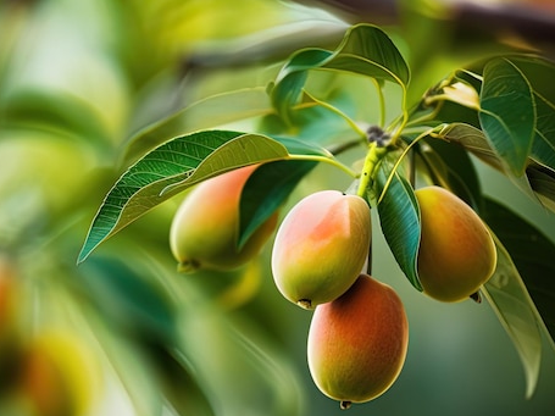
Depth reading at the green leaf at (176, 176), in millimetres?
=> Roughly 919 mm from the viewpoint.
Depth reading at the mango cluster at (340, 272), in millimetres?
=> Roughly 942 mm from the viewpoint.
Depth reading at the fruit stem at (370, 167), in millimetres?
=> Roughly 1011 mm from the viewpoint.
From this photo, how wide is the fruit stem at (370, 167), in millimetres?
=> It's about 9 mm across.
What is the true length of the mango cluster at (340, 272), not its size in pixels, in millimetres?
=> Best guess, 208 mm.
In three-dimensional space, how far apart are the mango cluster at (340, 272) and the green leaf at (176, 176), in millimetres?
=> Around 128 mm.
